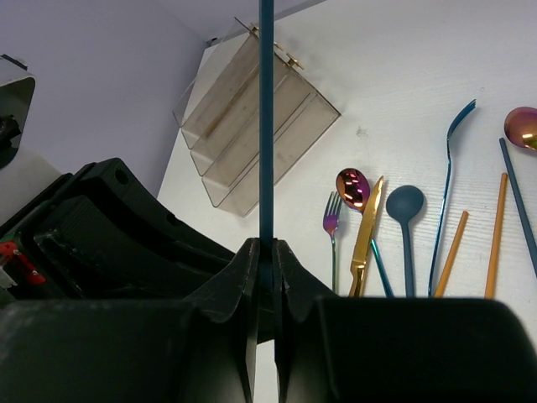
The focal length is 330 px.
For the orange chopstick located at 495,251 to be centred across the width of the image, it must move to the left.
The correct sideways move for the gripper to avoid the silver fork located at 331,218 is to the left.
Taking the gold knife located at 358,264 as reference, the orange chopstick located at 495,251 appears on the right side in the photo.
